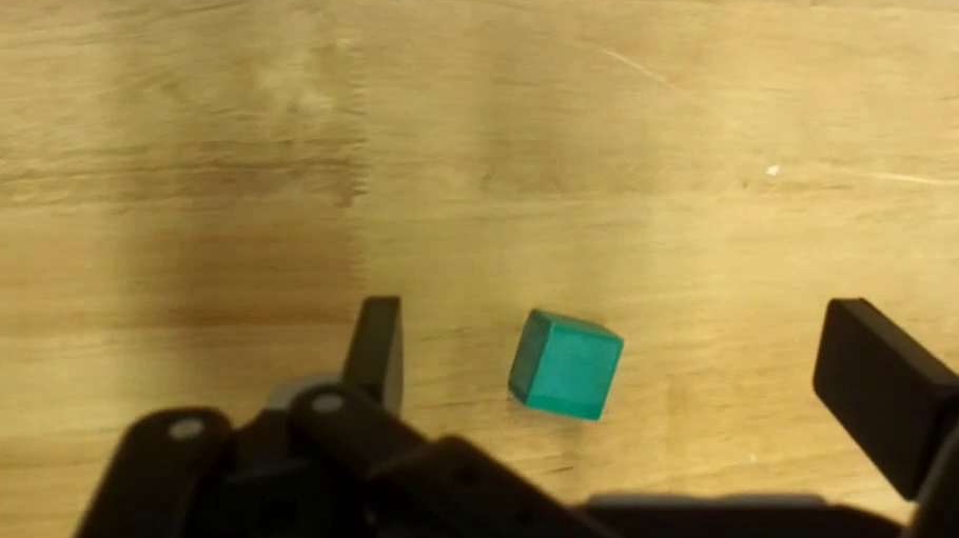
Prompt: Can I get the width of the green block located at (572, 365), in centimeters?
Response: ~3.9 centimeters.

